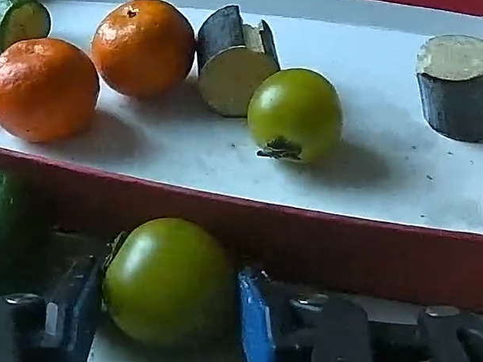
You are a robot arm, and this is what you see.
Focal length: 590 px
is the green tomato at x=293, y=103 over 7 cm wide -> no
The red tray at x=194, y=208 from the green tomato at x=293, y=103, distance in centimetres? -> About 6.0 cm apart.
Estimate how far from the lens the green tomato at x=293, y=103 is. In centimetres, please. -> That's 19.6 cm.
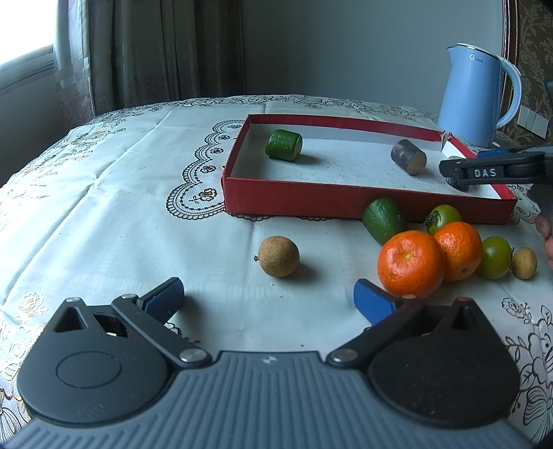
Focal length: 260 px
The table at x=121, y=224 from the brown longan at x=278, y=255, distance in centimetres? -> About 14.4 cm apart.
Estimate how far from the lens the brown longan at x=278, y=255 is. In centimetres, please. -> That's 15.1 cm.
